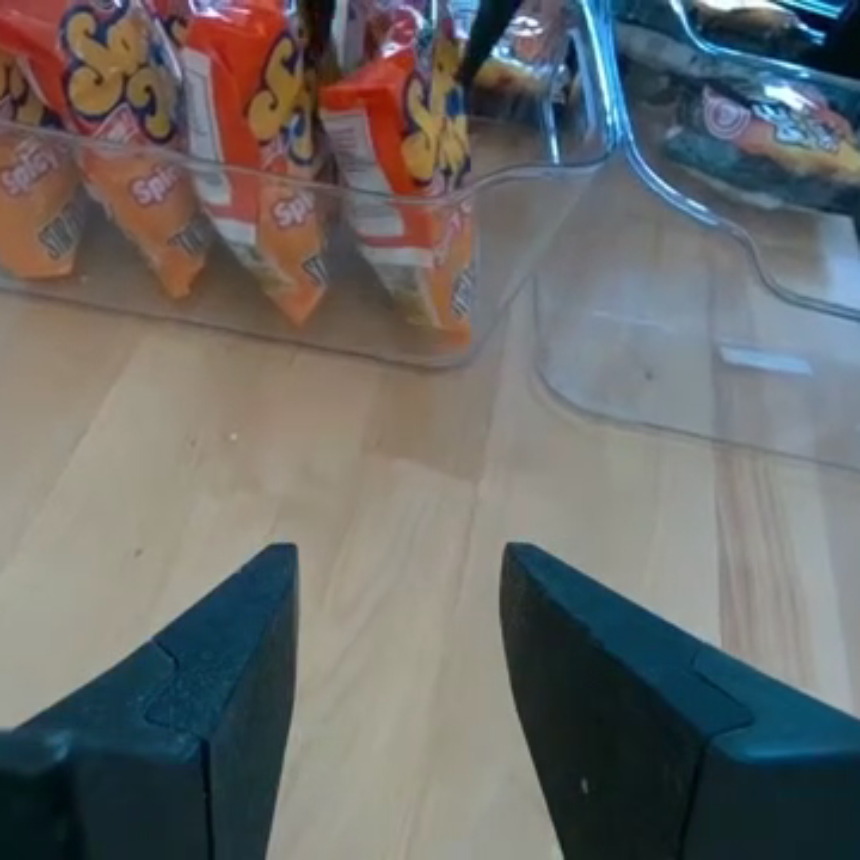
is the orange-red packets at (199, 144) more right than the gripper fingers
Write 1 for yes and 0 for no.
0
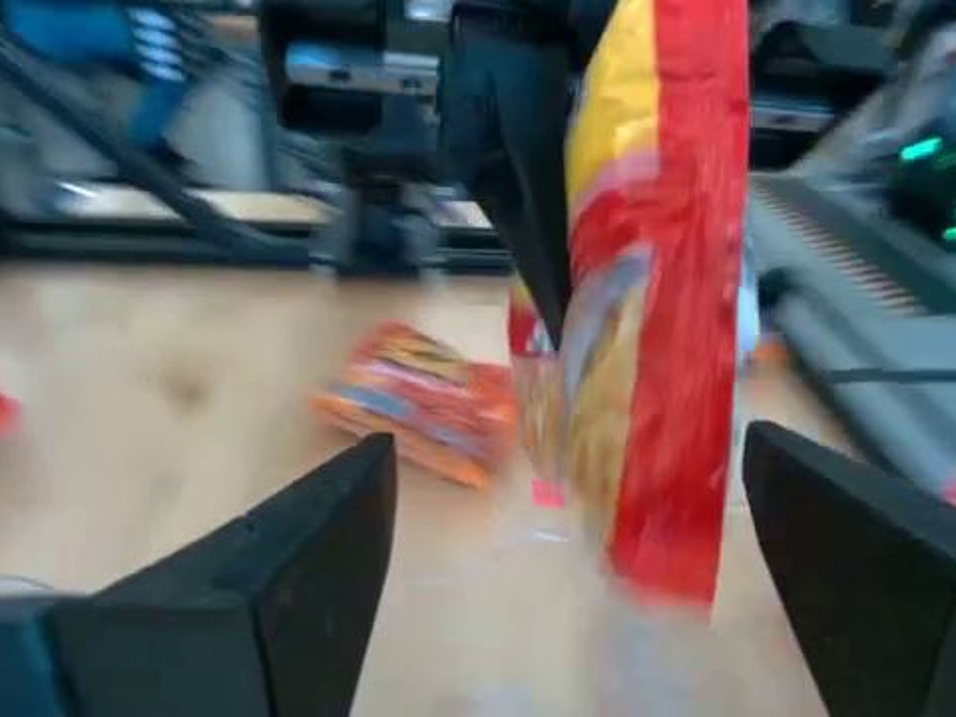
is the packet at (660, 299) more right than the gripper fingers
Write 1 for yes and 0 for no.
1
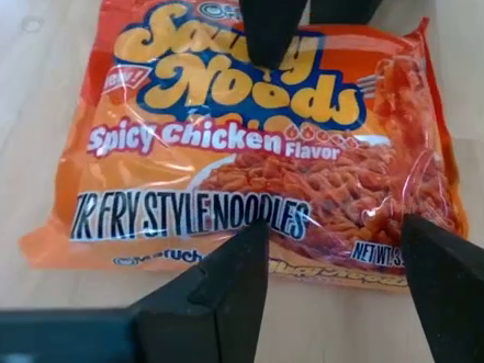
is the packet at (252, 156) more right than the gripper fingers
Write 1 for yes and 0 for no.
0
